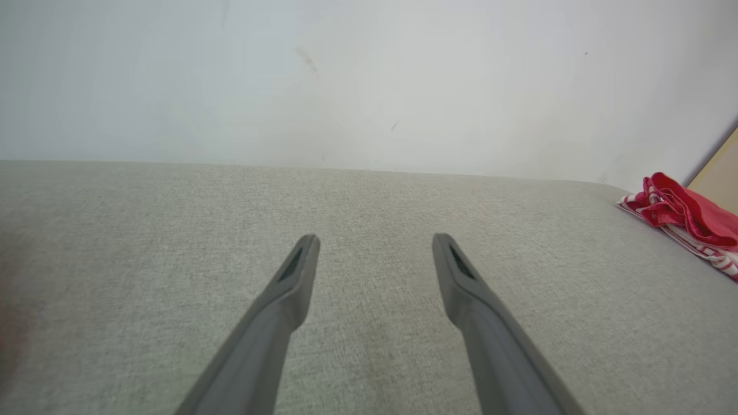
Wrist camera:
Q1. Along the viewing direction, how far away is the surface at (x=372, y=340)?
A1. roughly 123 millimeters

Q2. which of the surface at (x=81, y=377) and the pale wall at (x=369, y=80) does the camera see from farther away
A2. the pale wall at (x=369, y=80)

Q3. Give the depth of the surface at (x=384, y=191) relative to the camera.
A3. roughly 259 millimeters

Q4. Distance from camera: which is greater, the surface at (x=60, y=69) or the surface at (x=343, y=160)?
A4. the surface at (x=343, y=160)

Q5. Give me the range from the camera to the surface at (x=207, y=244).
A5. roughly 153 millimeters

